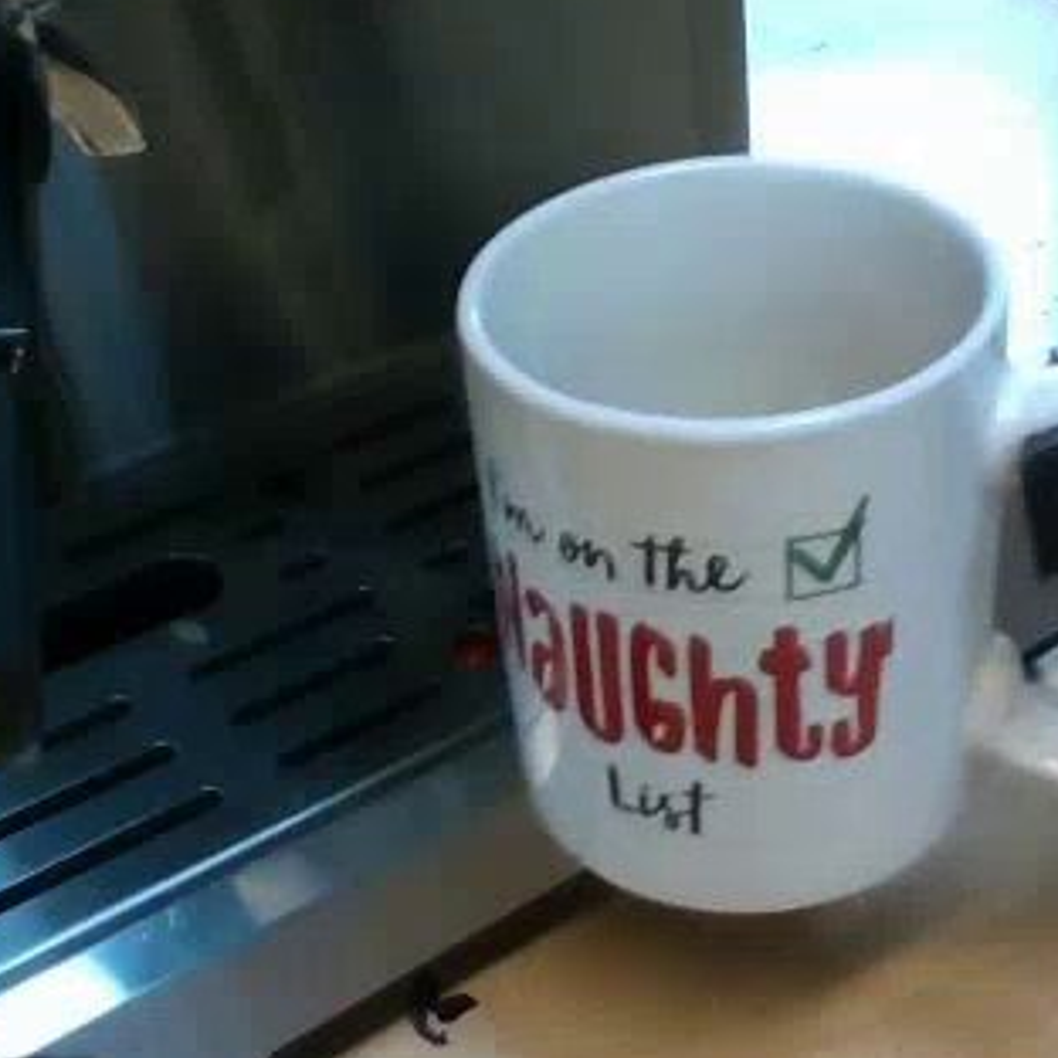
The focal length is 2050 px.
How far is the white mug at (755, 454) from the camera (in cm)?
32.9
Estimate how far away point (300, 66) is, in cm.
40.5
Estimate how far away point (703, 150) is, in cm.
50.2
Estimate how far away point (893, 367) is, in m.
0.328
